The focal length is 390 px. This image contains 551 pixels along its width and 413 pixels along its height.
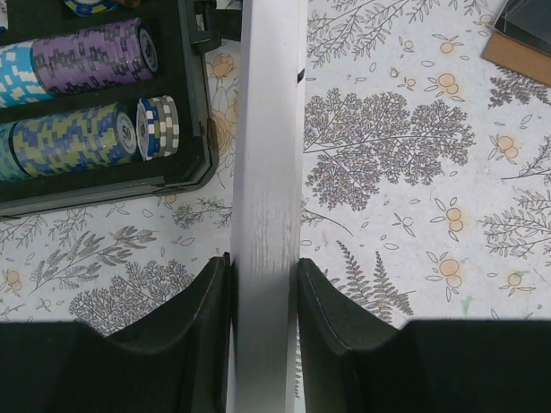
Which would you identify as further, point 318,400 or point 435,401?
point 318,400

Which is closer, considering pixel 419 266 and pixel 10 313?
pixel 419 266

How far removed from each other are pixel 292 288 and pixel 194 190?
0.525 feet

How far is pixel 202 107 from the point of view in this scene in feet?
0.84

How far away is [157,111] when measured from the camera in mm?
233

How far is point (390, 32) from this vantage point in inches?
11.17

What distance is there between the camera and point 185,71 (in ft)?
0.80

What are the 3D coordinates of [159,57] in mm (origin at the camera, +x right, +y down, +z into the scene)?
(-77, -99, 257)

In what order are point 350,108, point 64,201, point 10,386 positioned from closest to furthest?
point 10,386
point 64,201
point 350,108

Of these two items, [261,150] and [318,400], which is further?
[261,150]

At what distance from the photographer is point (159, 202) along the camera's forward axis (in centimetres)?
29.3

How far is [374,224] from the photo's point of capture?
0.27m

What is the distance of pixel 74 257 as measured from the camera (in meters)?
0.30

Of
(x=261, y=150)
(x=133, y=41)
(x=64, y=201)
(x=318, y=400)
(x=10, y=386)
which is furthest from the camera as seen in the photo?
(x=64, y=201)

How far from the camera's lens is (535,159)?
0.867ft

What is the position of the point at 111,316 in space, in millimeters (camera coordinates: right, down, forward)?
(-125, 84, 289)

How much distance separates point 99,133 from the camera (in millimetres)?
230

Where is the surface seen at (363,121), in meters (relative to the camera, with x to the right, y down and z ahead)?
(0.064, -0.062, 0.280)

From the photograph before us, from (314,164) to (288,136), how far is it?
155 millimetres

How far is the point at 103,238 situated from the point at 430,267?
9.56 inches

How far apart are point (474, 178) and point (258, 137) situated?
20.1cm

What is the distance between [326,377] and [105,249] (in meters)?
0.27

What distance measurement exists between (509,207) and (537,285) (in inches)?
2.16
